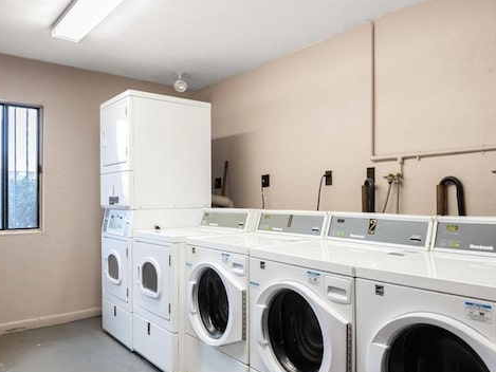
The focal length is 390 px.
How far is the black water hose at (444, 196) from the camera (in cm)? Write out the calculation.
Opposite edges: (446, 176), (446, 215)
Physical size ~ 23.7 cm
Size in pixels = 215 - 176 = 39 px
Distance = focal length * physical size / size in pixels = 390 * 23.7 / 39 = 237.0 cm
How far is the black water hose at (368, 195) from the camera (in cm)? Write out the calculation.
Opposite edges: (368, 178), (368, 212)
Physical size ~ 23.9 cm
Size in pixels = 212 - 178 = 34 px
Distance = focal length * physical size / size in pixels = 390 * 23.9 / 34 = 274.1 cm
